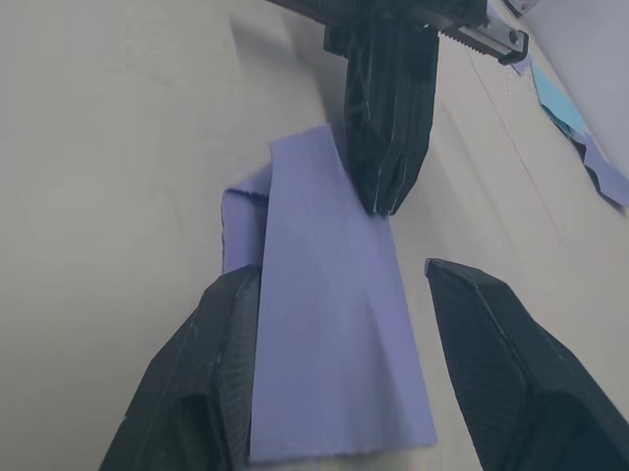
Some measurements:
How far does the camera sit from the paper at pixel [329, 325]?
A. 0.059 metres B. 0.113 metres
B
Any idea how far point [371, 117] is from the paper at pixel [329, 325]?
A. 0.038 metres B. 0.075 metres
B
Who's closer to the camera, point [221, 440] or point [371, 117]?
A. point [371, 117] B. point [221, 440]
B
How much distance separates the camera from point [200, 429]?
A. 0.108 metres B. 0.194 metres C. 0.060 metres D. 0.034 metres
C
Distance of point [223, 207] relative to point [517, 375]?
A. 0.031 metres B. 0.091 metres C. 0.053 metres
B
Which is more close to camera, point [134, 274] or point [223, 207]?
A. point [223, 207] B. point [134, 274]
B
